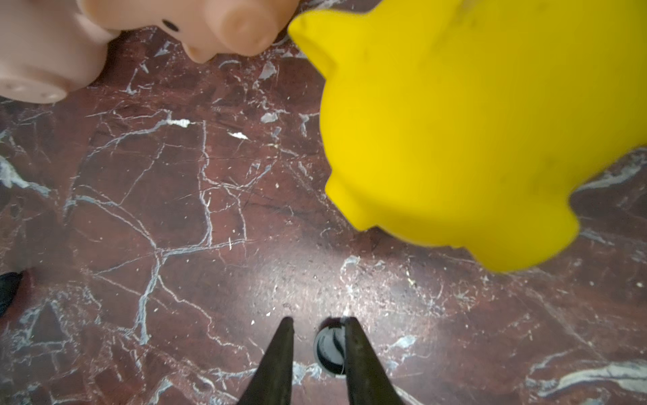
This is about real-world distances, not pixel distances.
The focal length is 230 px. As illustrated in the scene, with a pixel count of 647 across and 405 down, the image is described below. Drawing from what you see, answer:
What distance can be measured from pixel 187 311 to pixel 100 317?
0.093 m

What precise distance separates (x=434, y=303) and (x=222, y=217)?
16.7 centimetres

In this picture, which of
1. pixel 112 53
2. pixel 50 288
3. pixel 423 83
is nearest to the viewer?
pixel 423 83

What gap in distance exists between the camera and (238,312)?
0.183m

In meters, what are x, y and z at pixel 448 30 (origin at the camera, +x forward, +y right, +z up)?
(0.062, 0.036, 0.043)

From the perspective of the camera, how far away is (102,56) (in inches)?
6.96

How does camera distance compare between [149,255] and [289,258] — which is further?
[149,255]

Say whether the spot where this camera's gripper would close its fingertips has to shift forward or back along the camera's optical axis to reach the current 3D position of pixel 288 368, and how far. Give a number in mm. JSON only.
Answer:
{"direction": "back", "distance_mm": 18}

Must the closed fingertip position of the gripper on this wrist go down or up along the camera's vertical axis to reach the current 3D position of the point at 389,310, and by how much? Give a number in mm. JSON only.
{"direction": "down", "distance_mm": 22}

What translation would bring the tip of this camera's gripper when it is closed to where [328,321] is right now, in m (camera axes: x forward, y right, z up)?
(0.074, 0.007, -0.034)

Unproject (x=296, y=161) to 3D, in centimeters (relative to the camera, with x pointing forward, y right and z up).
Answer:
(16.9, -1.6, 2.6)

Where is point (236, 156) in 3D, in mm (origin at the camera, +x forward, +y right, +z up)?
(178, -63, 31)

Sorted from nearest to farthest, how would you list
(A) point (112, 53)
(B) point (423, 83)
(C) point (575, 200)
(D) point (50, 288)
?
(B) point (423, 83)
(C) point (575, 200)
(A) point (112, 53)
(D) point (50, 288)

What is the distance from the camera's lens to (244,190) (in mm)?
178

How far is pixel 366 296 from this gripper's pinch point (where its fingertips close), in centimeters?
7.8

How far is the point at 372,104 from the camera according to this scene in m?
0.074

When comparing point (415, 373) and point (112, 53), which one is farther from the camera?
point (112, 53)

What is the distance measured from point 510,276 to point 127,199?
29.9cm

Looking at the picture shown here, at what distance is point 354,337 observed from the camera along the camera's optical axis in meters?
0.081

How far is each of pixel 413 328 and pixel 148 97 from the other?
0.267 meters

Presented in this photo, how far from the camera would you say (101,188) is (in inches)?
8.02

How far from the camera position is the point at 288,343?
0.080 meters

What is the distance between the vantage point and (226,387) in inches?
7.42

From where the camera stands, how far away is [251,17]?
0.372ft

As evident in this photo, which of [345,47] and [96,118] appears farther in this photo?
[96,118]

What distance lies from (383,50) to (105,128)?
244 mm

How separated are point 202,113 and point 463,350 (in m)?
0.249
